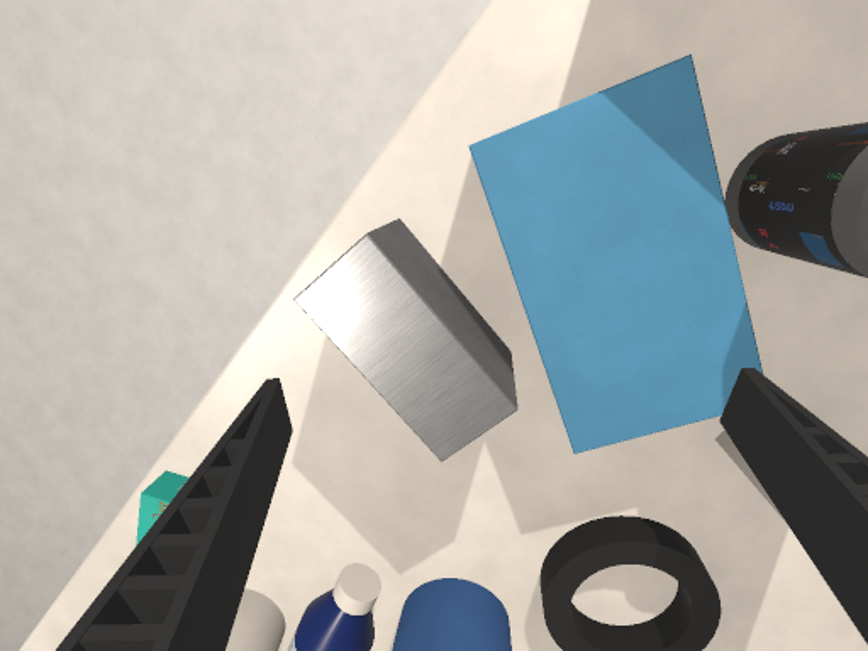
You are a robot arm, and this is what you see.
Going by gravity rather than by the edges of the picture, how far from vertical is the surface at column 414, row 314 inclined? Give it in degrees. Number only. 90
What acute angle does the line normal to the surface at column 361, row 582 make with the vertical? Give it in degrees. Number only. 90
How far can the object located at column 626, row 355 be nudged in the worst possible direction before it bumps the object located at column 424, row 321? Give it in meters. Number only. 0.017
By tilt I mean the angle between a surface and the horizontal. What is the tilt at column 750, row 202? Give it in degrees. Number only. 90
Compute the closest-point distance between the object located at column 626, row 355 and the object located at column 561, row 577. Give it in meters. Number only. 0.086
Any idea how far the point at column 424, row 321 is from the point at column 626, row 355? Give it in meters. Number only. 0.101
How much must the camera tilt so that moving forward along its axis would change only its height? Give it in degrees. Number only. 18
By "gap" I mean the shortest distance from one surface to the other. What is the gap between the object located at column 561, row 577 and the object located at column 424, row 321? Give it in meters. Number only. 0.127
